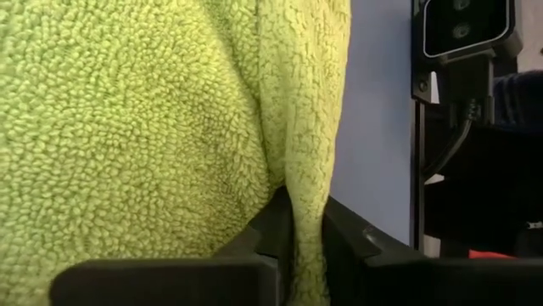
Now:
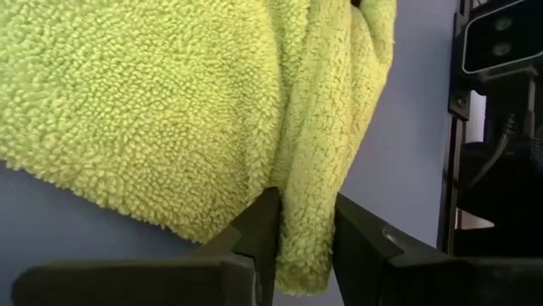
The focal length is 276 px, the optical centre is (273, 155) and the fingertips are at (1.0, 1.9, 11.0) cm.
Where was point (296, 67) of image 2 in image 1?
[255, 64]
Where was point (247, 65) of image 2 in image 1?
[203, 82]
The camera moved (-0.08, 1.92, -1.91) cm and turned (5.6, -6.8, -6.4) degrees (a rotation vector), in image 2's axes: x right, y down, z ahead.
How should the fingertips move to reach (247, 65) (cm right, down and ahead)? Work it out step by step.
In image 1: (203, 82)
Lens distortion: small
Corrected for the turn = (203, 82) rotated by (-5.6, 6.8, 6.4) degrees = (245, 106)
Shift in y = 106 − 65 = 41 px
Pixels from centre = 106 − 155 = -49 px
Depth = (focal length × move down − pixels from centre × move ahead) / shift = (276 × 1.92 − (-49) × (-1.91)) / 41 = (529.92 − 93.59) / 41 = 436.33 / 41 = 10.6 cm
Right of the camera = (x − centre x) × depth / focal length = (247 − 273) × 10.6 / 276 = -1.0 cm
Down from the camera = (y − centre y) × depth / focal length = (65 − 155) × 10.6 / 276 = -3.5 cm
From the fingertips = (right, down, depth) − fingertips = (-1.0, -3.5, 10.6) − (1.0, 1.9, 11.0) = (-2.0, -5.4, -0.4) cm
Would closing now pinch that exact spot? no
